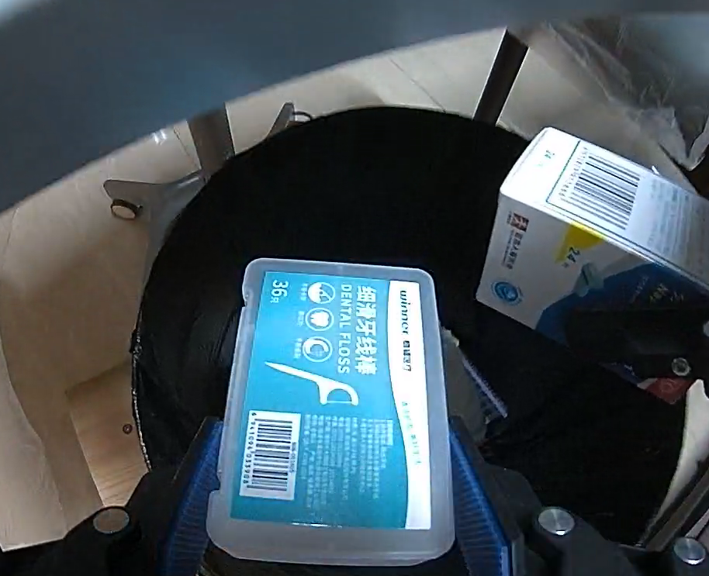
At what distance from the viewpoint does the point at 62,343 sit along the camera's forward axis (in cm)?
78.8

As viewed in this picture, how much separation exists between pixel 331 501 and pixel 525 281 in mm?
84

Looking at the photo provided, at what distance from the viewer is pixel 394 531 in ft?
0.29

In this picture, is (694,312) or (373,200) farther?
(373,200)

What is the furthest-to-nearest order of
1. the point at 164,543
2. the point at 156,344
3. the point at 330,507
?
the point at 156,344, the point at 330,507, the point at 164,543

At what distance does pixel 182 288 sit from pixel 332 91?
1030 mm

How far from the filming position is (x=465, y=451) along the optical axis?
101 mm

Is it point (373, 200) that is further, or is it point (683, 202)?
point (373, 200)

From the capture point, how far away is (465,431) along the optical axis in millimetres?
108

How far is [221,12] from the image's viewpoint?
0.06m

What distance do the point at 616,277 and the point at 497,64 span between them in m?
0.84

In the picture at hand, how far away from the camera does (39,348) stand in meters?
0.78

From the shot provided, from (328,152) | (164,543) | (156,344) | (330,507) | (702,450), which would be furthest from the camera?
(702,450)

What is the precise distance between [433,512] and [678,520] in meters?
0.89

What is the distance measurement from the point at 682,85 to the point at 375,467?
18.59 inches

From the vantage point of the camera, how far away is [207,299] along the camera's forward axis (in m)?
0.18

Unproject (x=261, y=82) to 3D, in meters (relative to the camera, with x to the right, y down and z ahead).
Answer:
(-0.015, -0.035, 0.074)

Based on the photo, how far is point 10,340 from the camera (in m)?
0.77

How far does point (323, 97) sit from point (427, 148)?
37.43 inches

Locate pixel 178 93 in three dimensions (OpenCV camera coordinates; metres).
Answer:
(-0.027, -0.031, 0.067)

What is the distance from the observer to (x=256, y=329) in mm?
115

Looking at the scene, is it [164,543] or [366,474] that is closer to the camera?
[164,543]

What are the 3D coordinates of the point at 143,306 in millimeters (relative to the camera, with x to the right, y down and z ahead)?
(-76, 6, 161)
